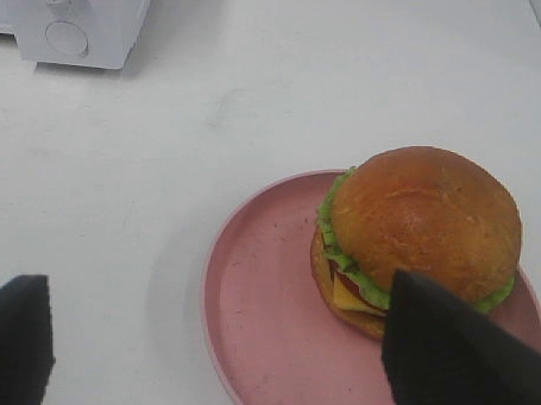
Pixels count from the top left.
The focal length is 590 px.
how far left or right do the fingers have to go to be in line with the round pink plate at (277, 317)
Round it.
right 4 cm
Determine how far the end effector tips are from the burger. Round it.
about 22 cm
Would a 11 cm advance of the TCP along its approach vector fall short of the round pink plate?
yes
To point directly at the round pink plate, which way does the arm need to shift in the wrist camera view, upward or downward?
down
